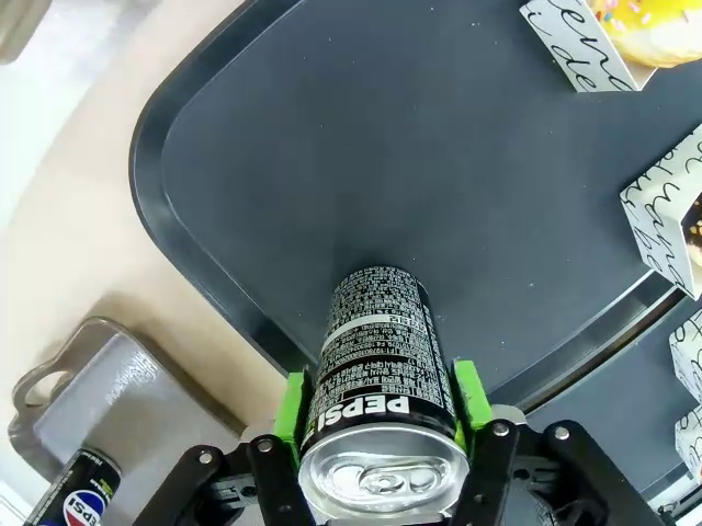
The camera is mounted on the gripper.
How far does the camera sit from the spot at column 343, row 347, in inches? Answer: The camera is 5.2 in from the spot at column 343, row 347.
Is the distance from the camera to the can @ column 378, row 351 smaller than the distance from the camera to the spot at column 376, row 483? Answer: Nope
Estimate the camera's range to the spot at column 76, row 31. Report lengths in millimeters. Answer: Somewhere near 146 mm.
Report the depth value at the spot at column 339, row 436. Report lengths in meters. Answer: The camera is 0.095 m from the spot at column 339, row 436.
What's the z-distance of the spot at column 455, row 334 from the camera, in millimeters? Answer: Roughly 220 mm.
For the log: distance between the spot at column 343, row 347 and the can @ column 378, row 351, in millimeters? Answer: Estimated: 14 mm.
